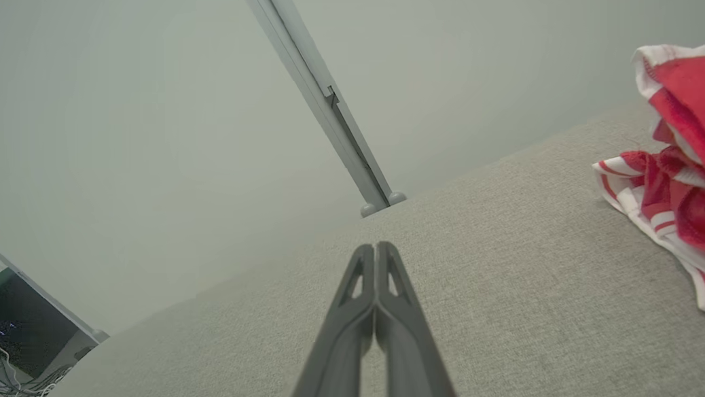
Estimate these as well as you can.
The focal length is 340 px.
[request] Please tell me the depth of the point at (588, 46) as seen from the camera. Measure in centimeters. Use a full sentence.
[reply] The point at (588, 46) has a depth from the camera of 59.4 cm.
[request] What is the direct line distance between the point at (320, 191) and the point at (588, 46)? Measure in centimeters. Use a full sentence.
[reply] The 3D distance between the point at (320, 191) and the point at (588, 46) comes to 58.9 cm.
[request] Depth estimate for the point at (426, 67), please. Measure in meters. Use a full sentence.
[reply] The z-distance from the camera to the point at (426, 67) is 0.638 m.
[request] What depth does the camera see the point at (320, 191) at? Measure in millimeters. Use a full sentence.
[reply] The distance between the lens and the point at (320, 191) is 774 mm.
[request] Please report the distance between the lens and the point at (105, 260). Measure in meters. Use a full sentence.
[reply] The point at (105, 260) sits 0.907 m from the camera.
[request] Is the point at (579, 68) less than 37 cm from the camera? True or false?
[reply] false
